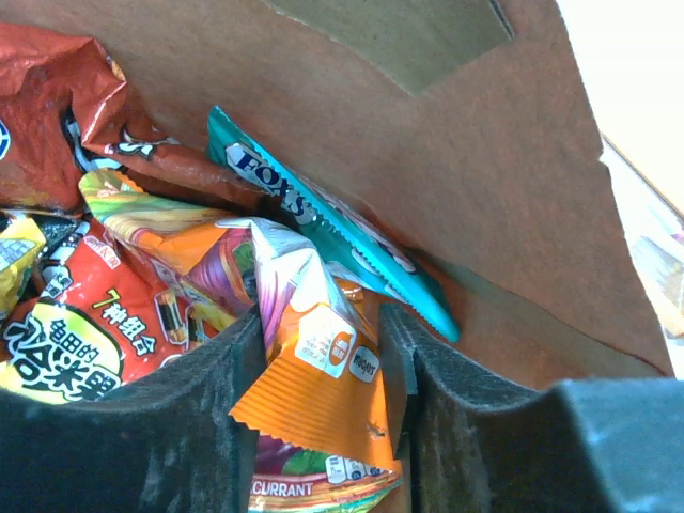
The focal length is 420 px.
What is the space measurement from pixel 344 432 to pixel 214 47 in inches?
4.65

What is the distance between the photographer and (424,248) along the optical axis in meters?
0.169

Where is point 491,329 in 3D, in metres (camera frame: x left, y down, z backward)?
(-0.057, 0.027, -0.162)

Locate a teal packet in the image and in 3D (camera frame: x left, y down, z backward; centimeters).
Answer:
(322, 229), at (0.8, -1.1, -16.4)

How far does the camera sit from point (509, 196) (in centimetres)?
11.3

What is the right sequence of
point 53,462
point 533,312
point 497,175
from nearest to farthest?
1. point 53,462
2. point 497,175
3. point 533,312

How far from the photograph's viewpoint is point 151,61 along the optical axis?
14.3cm

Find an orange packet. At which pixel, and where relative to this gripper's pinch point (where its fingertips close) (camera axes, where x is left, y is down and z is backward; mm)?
(322, 390), offset (-1, 15, 43)

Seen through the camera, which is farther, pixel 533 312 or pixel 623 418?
pixel 533 312

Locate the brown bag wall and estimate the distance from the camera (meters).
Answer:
[428,128], 0.118 meters

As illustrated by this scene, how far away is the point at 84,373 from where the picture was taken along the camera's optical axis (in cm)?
15.7

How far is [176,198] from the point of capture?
17.0 centimetres

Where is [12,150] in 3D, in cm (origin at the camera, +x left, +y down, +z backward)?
(11.3, -3.7, -14.2)

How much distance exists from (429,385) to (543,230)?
60 mm

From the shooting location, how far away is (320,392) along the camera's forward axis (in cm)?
10.5

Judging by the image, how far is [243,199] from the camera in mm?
167

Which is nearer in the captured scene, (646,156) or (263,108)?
(263,108)

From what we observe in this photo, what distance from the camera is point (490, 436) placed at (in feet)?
0.103

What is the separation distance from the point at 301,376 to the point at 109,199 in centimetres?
11.1

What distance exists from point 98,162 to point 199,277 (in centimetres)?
7.0
